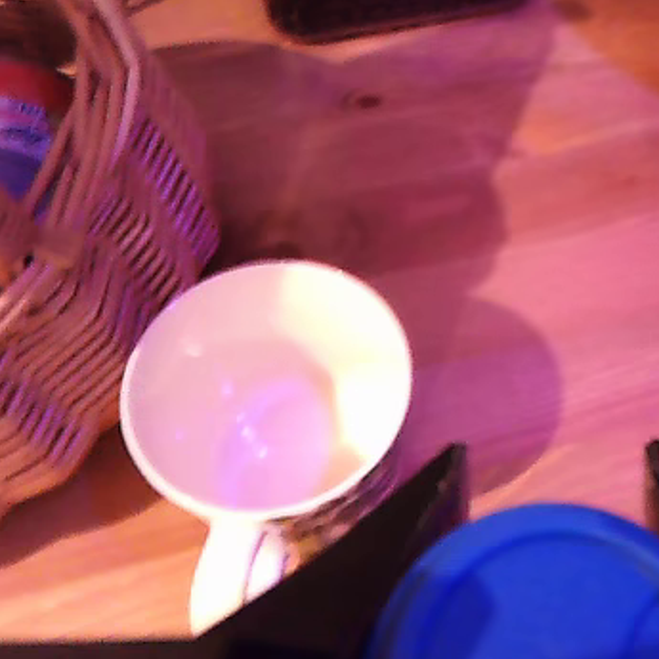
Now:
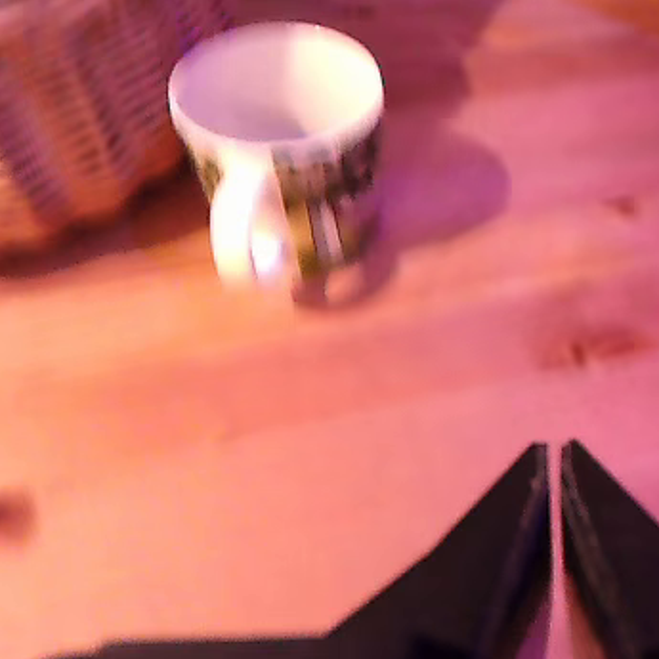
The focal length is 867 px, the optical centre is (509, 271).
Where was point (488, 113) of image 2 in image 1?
[529, 269]
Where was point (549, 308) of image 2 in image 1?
hidden
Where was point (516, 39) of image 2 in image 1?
[559, 140]
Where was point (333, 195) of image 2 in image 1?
[346, 516]
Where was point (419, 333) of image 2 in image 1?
hidden
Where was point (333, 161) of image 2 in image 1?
[350, 497]
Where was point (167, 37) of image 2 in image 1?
[114, 297]
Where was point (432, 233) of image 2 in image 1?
[469, 475]
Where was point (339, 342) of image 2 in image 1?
out of view
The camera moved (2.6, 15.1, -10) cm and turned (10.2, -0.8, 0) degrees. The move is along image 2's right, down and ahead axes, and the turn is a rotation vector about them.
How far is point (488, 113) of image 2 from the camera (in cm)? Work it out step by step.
Same point in image 1: (529, 269)
Lens distortion: small
Without the rotation = (529, 269) rotated by (-10.2, 0.8, 0) degrees = (542, 425)
Shift in y = 425 − 113 = 312 px
Pixels from centre = 425 − 271 = 154 px
Depth = (focal length × move down − pixels from centre × move ahead) ÷ shift = (867 × 15.1 − 154 × (-10)) ÷ 312 = (13091.7 − (-1540)) ÷ 312 = 14631.7 ÷ 312 = 46.9 cm
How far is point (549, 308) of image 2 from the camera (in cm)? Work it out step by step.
Same point in image 1: hidden, so can't triangulate
Depth by eye ≈ 38.1 cm
